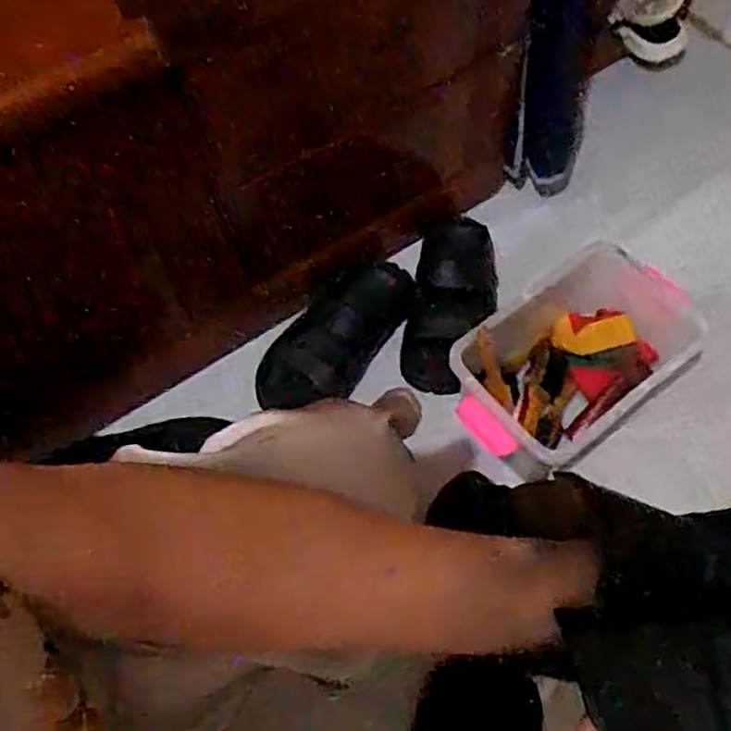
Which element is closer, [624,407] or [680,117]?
[624,407]

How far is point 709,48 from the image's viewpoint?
117.9 cm

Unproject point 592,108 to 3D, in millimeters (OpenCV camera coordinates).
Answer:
(378, -427, 1224)

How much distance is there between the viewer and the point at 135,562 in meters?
0.349

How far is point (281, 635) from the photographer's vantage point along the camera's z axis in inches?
14.42

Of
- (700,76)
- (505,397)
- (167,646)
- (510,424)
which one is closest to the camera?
(167,646)

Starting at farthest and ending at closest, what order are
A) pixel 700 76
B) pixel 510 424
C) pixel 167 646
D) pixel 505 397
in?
pixel 700 76, pixel 505 397, pixel 510 424, pixel 167 646

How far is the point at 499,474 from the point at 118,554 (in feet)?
1.920

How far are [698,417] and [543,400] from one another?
0.536 meters

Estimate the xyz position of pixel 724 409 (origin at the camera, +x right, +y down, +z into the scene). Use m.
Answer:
(0.643, 0.079, 1.318)

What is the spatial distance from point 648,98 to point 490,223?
360mm

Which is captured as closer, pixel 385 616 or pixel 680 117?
pixel 385 616

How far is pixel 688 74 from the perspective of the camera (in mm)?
1221

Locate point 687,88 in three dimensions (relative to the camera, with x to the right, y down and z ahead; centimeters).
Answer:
(53.1, -45.6, 121.1)

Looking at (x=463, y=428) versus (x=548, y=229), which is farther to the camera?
(x=548, y=229)

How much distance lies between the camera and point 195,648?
0.353m

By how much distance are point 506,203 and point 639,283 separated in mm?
275

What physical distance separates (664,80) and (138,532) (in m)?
1.198

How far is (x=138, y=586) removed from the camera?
347 mm

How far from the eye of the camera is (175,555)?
354 millimetres

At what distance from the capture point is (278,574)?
37.0 cm

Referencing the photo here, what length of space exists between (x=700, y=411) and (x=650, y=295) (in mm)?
460

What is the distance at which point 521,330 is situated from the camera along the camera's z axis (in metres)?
1.008
